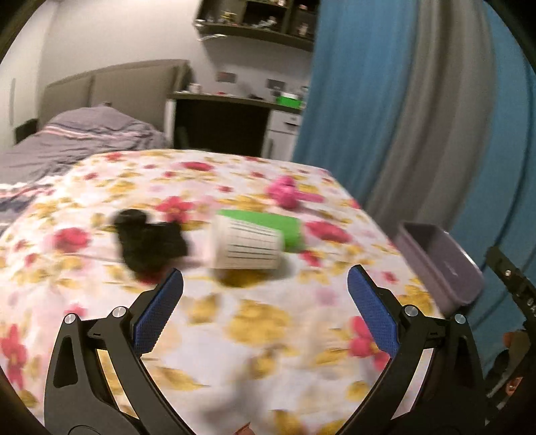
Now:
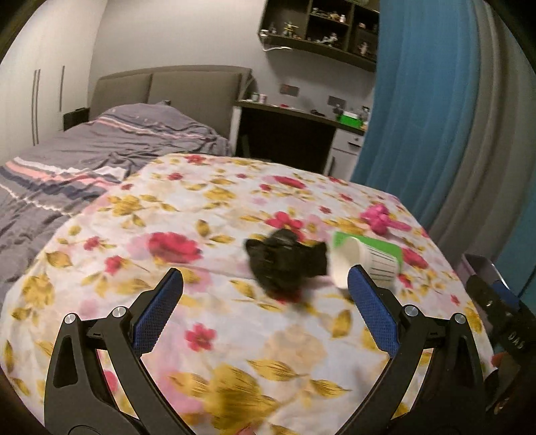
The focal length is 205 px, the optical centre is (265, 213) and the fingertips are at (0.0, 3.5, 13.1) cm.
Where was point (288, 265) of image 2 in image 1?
[134, 245]
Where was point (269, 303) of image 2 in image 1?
[132, 285]
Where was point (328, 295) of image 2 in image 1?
[193, 277]
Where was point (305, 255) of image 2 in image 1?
[149, 234]
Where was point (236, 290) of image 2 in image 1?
[107, 273]
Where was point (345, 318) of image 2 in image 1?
[211, 303]
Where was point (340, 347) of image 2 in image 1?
[199, 334]
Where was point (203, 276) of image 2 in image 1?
[85, 262]
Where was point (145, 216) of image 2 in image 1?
[58, 216]
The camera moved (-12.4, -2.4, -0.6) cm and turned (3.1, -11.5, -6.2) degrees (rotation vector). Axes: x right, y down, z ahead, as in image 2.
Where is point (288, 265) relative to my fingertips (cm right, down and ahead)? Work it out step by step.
Match in image 1: (134, 245)
Lens distortion: too large to triangulate
Depth ≈ 20.3 cm
Right of the camera ≈ 2.3 cm
Down from the camera ≈ 5.4 cm
Offset = (right, down, depth) − fingertips = (2.3, 5.4, 20.3) − (0.0, 3.5, 13.1) = (2.3, 1.9, 7.2) cm
Is that point where the fingertips would close? no
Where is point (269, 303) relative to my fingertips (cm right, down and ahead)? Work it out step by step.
Match in image 1: (132, 285)
Lens distortion: too large to triangulate
Depth ≈ 21.4 cm
Right of the camera ≈ 0.4 cm
Down from the camera ≈ 10.2 cm
Offset = (right, down, depth) − fingertips = (0.4, 10.2, 21.4) − (0.0, 3.5, 13.1) = (0.4, 6.7, 8.3) cm
Is that point where the fingertips would close? no
